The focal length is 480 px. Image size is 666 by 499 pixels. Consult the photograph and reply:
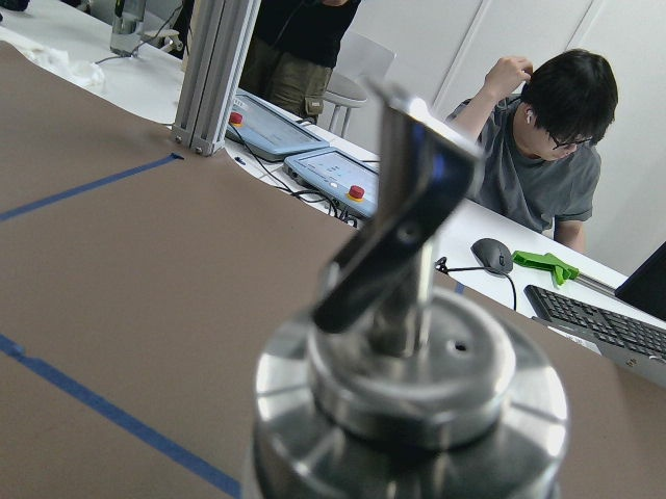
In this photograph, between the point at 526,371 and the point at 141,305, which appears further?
the point at 141,305

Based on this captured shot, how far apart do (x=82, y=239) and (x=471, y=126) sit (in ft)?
3.356

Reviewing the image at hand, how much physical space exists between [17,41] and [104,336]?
99.6 cm

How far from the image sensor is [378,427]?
0.133m

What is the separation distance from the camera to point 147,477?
0.276 meters

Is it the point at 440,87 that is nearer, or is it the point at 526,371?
the point at 526,371

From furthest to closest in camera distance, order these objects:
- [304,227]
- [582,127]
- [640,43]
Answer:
1. [640,43]
2. [582,127]
3. [304,227]

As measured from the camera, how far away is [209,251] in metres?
0.481

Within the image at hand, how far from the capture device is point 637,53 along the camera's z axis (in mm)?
2020

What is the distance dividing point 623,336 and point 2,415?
0.918 metres

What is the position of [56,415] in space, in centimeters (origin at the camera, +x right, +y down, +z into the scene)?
(-16.5, 10.0, 28.6)

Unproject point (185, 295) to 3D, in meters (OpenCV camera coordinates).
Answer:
(-0.127, 0.041, 0.413)

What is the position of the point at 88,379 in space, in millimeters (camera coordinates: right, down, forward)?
(-160, 86, 314)

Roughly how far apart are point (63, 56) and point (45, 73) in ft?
1.281

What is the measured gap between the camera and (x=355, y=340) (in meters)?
0.153

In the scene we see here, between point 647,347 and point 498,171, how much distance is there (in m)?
0.640

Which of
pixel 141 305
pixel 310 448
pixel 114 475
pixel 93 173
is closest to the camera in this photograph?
pixel 310 448

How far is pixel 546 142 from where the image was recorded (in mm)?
1247

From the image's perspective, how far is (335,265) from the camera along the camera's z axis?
15.5 cm

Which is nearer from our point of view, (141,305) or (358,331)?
(358,331)

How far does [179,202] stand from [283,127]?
62.4 cm

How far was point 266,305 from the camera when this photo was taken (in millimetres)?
444

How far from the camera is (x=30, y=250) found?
392 millimetres
